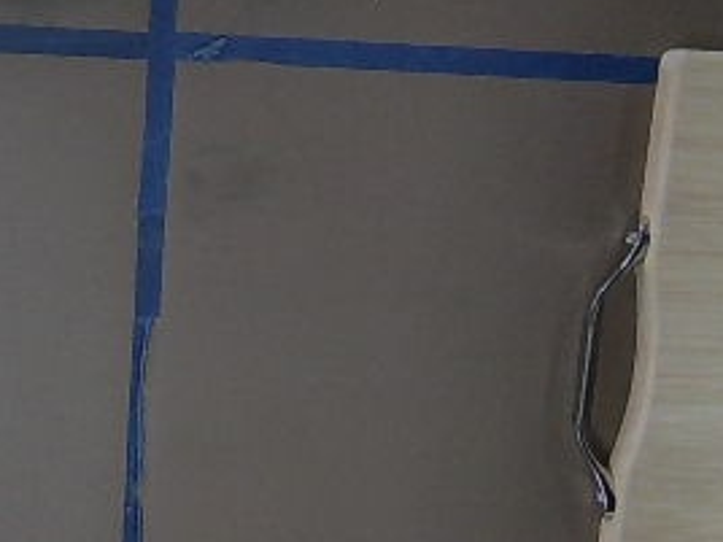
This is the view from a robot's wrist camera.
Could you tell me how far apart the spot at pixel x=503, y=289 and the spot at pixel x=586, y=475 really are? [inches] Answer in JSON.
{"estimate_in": 3.3}
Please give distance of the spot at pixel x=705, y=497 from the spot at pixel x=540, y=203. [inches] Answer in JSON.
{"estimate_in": 5.2}
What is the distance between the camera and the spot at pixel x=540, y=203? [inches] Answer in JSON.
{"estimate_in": 19.2}
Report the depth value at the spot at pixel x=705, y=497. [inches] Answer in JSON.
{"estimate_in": 19.8}
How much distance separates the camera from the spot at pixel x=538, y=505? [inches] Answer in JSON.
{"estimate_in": 20.1}
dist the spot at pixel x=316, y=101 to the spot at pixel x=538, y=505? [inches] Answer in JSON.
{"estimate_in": 7.3}
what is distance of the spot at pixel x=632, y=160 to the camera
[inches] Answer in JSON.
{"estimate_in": 19.3}
